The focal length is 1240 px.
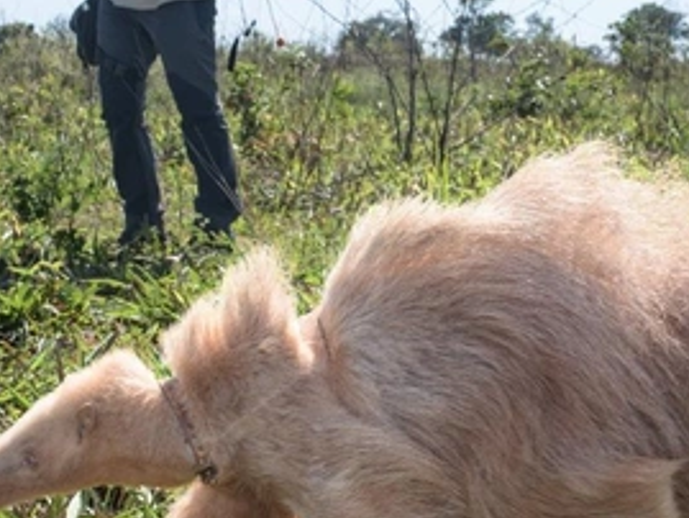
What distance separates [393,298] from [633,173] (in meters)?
0.85

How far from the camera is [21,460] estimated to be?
244 centimetres

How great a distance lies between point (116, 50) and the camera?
6169 millimetres

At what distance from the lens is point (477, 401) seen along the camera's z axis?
92.8 inches

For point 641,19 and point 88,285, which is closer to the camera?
point 88,285

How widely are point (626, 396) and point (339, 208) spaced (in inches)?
131

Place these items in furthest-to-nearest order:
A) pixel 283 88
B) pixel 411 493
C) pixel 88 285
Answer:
pixel 283 88 → pixel 88 285 → pixel 411 493

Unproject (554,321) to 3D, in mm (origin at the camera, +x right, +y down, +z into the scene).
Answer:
(406, 120, 2404)

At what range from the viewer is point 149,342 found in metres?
4.29

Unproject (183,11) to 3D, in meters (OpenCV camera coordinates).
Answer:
(-0.78, -1.19, 5.93)

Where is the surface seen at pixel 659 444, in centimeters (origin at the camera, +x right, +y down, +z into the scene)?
(61, 36, 242)

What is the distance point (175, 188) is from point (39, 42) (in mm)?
10052

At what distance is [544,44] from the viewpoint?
31.9 ft

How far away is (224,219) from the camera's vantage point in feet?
20.3

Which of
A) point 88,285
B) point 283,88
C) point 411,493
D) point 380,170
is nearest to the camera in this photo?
point 411,493

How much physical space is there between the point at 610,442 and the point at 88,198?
4.53 metres

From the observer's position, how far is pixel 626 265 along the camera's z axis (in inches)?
97.5

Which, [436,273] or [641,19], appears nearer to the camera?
[436,273]

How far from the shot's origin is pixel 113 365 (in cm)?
255

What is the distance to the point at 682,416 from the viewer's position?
2452mm

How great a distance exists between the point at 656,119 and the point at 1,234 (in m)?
5.46

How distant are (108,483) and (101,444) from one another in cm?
13

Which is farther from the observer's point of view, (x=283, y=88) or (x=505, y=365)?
(x=283, y=88)
